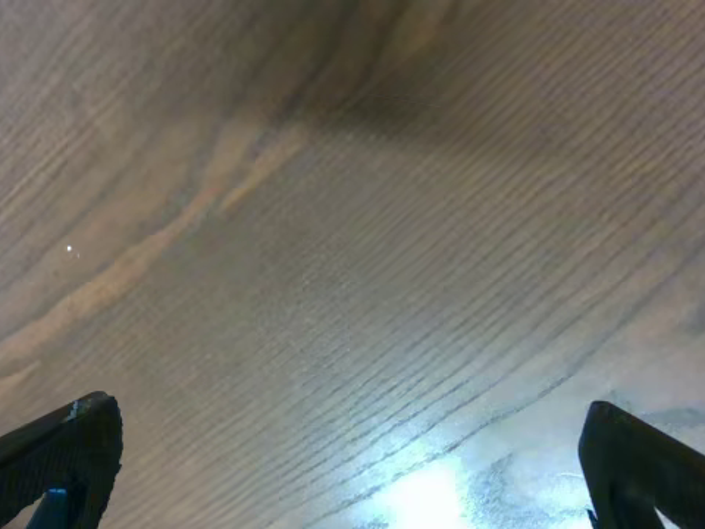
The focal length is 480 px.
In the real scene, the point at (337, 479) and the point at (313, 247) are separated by 0.121 metres, point to point.
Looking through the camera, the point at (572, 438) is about 0.227 metres away.
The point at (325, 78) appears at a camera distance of 0.232 metres.
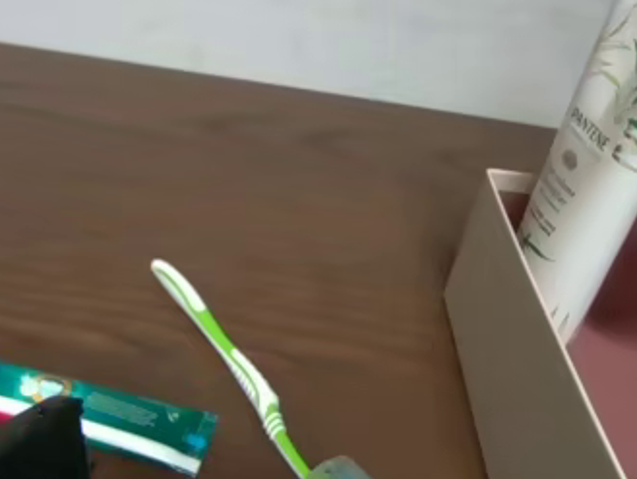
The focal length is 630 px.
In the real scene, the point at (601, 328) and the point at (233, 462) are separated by 0.242 metres, point to point.
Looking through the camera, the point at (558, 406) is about 0.228 metres away.
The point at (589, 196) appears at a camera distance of 0.270 metres.
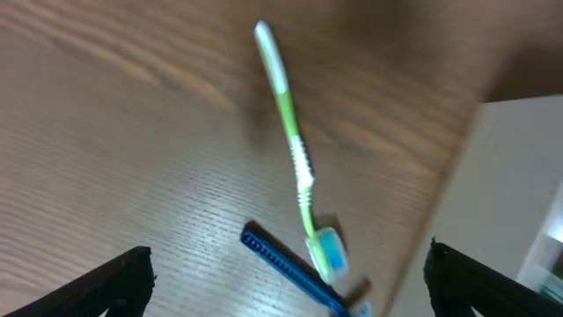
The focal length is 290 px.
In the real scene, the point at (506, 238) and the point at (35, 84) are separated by 0.318 metres, point to point.
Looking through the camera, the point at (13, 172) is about 0.211 metres away.
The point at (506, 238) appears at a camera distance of 0.152 metres.
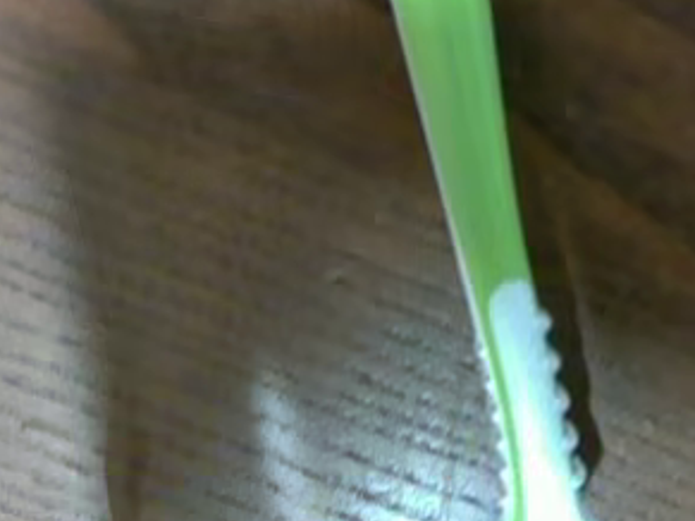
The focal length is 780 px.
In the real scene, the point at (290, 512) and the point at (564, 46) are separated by 0.066 metres, point to point.
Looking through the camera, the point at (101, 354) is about 0.099 metres away.
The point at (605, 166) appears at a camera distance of 0.082 metres.
